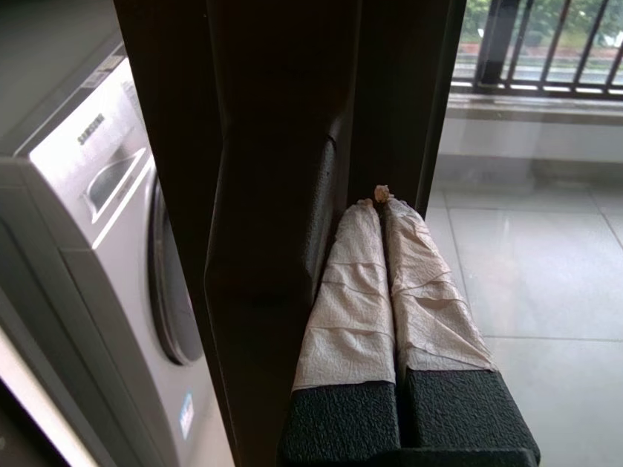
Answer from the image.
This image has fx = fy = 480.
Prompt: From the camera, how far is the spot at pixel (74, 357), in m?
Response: 0.700 m

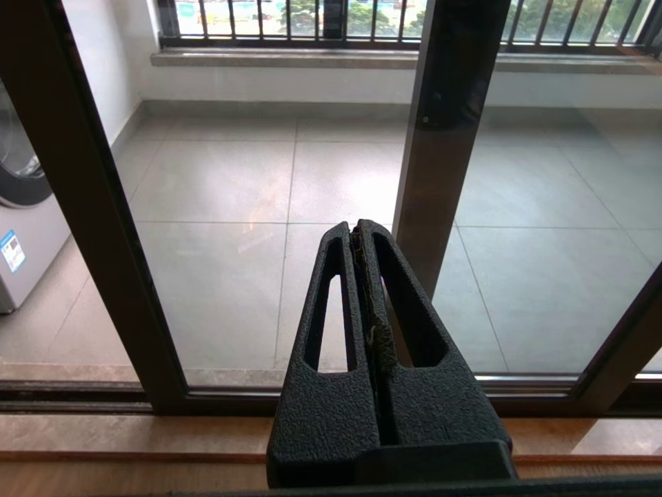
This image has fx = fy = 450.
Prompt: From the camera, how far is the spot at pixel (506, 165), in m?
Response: 0.591 m

